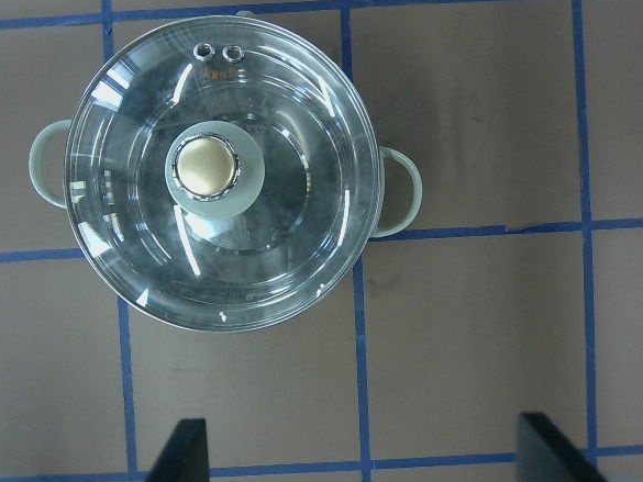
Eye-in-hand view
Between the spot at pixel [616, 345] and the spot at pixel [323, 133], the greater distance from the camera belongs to the spot at pixel [616, 345].
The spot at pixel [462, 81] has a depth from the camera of 20.2 inches.
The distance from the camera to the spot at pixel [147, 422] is 20.9 inches.
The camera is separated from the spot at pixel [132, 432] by 21.0 inches.
